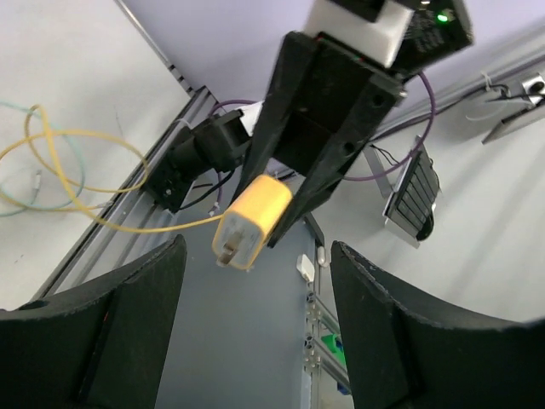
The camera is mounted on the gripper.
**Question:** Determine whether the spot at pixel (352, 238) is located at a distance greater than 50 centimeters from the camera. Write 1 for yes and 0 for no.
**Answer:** 1

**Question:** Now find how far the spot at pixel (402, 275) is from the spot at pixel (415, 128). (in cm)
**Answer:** 58.2 centimeters

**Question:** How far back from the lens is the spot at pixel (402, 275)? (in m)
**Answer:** 1.180 meters

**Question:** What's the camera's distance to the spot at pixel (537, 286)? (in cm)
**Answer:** 110.2 centimeters

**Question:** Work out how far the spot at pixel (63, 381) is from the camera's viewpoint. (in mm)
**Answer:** 65 millimeters

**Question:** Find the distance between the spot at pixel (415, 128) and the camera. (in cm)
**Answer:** 81.3 centimeters

